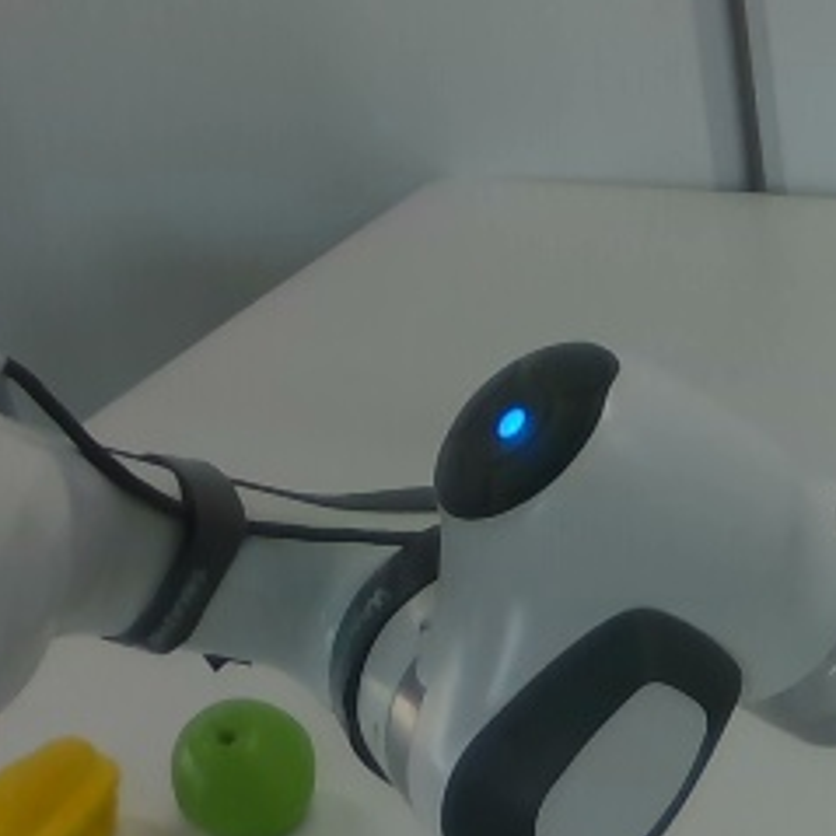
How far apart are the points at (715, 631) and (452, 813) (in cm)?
10.3
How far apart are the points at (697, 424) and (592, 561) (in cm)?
5.6
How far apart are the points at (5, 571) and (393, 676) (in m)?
0.172
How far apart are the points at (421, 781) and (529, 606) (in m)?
0.072
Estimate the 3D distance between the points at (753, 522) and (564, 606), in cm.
6.7
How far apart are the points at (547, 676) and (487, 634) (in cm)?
2.3
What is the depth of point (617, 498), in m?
0.652
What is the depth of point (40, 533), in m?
0.575
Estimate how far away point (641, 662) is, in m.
0.672
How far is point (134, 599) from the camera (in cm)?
70.3
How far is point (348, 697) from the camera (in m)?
0.739
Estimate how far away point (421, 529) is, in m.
0.756
